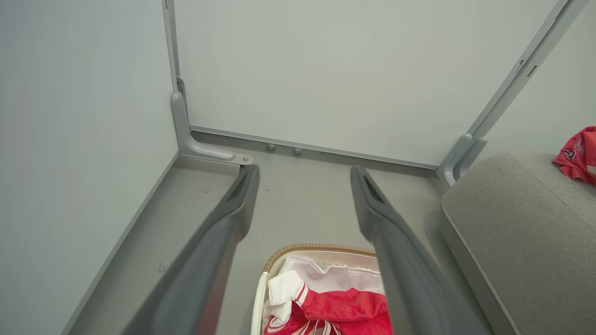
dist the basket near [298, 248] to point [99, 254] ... 13.4 inches
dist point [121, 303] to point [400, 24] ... 34.3 inches
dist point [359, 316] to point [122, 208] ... 18.1 inches
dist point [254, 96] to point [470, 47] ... 24.4 inches
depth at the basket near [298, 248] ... 16.2 inches
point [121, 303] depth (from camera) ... 16.1 inches
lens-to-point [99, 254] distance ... 14.3 inches
